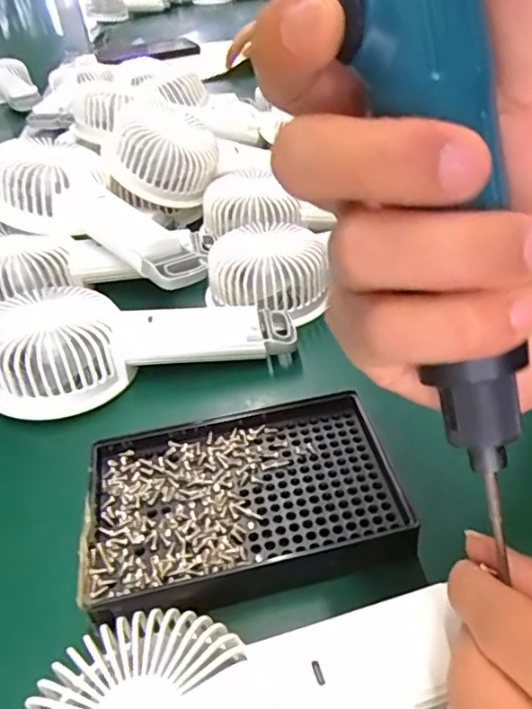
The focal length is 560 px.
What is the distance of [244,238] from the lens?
1.310ft

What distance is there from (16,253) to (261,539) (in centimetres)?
28.1

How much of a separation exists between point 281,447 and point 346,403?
44mm

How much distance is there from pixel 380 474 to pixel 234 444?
0.07 m

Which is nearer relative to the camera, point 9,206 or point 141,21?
point 9,206

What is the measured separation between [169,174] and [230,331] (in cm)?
17.3

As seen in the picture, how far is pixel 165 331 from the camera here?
0.34 metres

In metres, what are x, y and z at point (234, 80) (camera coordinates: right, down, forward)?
(-0.042, -0.388, 0.840)

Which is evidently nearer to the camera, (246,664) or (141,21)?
(246,664)

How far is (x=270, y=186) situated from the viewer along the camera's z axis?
44.9 cm

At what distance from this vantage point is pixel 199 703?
16.8cm

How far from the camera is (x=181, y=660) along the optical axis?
0.584 feet

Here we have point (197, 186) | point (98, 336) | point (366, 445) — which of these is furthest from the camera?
point (197, 186)

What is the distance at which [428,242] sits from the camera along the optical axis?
129 mm

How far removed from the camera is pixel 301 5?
0.13m

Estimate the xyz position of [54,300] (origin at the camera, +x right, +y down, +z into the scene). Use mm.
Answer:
(-122, -30, 340)

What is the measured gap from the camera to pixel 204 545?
0.24m

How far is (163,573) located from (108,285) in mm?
248

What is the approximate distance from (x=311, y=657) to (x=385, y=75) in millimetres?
174

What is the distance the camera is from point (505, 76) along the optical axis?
0.15 metres

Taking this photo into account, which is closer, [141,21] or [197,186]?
[197,186]

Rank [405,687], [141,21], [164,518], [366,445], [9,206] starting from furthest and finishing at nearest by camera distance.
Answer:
1. [141,21]
2. [9,206]
3. [366,445]
4. [164,518]
5. [405,687]

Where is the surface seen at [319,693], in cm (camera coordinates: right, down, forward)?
(1.7, 10.9, 17.3)
